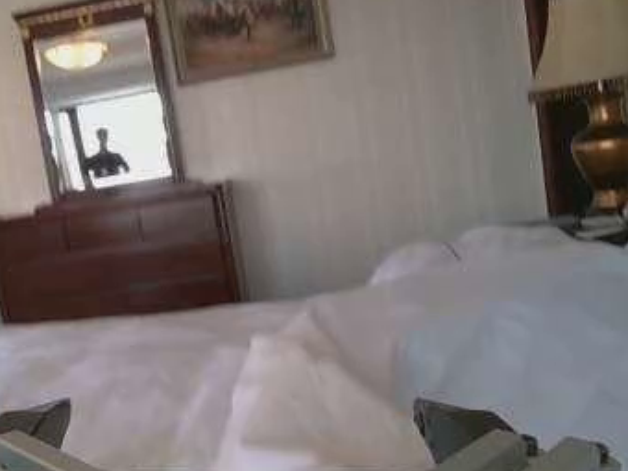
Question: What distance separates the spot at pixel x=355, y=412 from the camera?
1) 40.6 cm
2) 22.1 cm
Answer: 1)

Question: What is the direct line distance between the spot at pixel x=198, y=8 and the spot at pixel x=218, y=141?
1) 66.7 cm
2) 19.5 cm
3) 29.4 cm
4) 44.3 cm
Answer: 1)

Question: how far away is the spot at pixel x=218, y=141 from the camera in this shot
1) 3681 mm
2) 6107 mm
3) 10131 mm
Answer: 1)

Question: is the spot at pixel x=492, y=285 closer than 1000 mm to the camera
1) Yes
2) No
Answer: 1)

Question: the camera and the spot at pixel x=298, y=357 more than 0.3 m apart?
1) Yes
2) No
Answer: 1)

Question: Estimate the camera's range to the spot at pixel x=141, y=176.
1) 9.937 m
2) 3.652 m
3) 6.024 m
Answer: 2)

